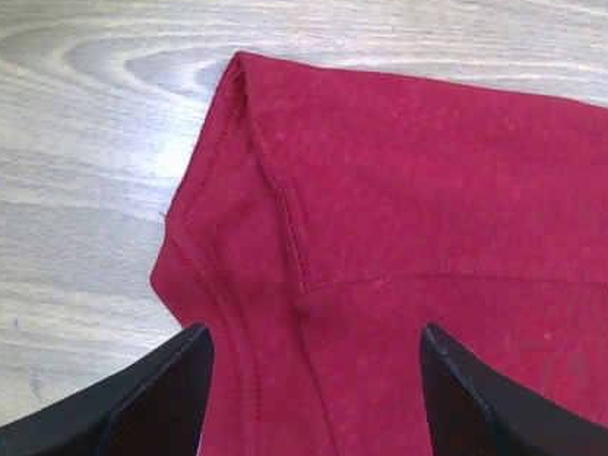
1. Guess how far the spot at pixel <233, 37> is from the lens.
22.5 centimetres, roughly.
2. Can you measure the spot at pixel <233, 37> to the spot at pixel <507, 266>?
I get 13.8 centimetres.
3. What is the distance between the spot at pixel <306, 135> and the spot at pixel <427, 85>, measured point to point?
Straight line: 5.0 centimetres.
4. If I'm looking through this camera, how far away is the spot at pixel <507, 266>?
That's 21.7 centimetres.
